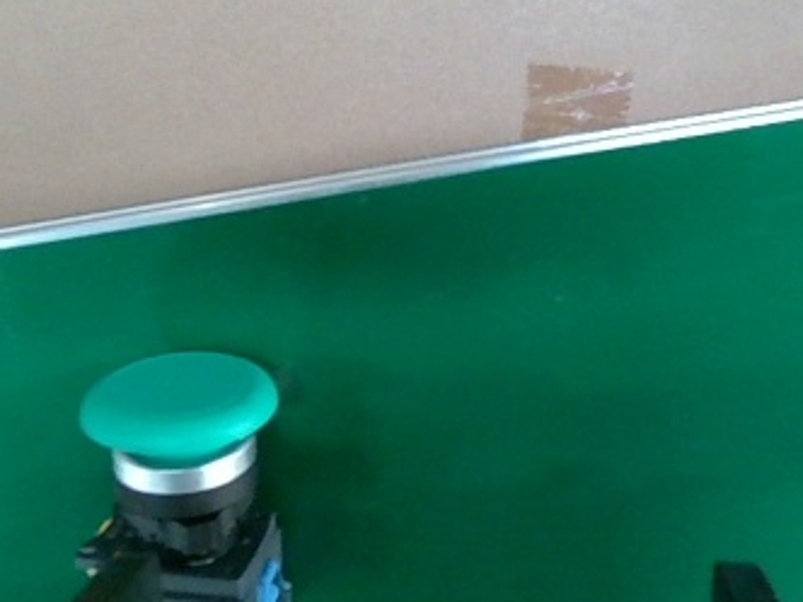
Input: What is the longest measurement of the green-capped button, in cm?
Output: 3.9 cm.
